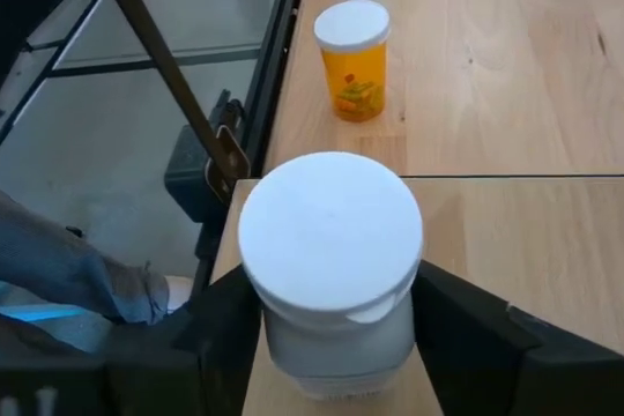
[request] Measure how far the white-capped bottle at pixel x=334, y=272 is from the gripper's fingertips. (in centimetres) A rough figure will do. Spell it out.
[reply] four centimetres
